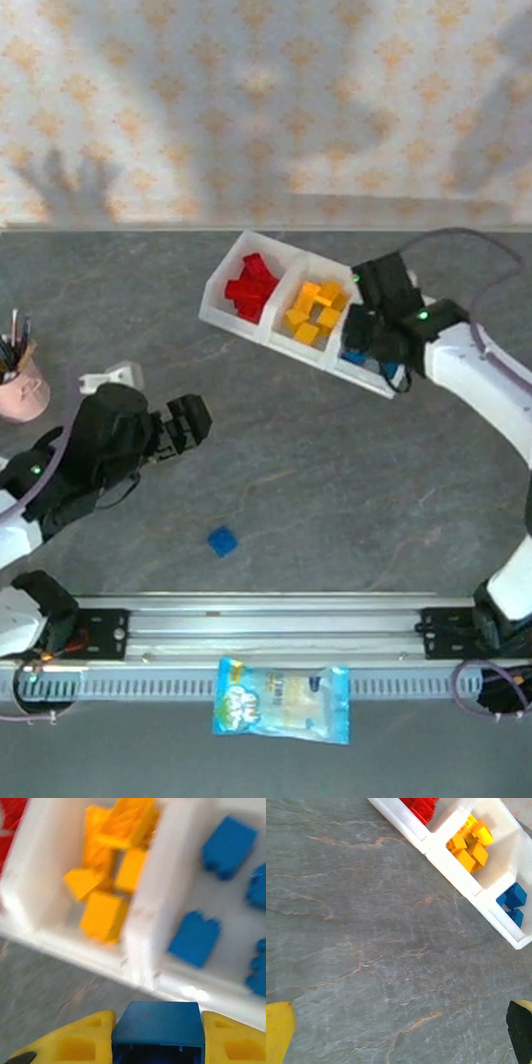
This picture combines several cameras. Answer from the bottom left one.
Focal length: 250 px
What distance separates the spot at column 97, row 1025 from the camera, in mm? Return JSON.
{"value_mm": 82}

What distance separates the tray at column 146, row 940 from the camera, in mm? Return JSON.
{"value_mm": 169}

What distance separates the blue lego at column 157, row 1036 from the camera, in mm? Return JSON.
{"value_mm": 77}

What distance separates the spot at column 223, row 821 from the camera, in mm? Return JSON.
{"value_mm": 207}

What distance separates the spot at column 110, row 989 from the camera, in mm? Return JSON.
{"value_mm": 258}

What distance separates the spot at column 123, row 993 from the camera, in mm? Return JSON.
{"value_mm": 252}

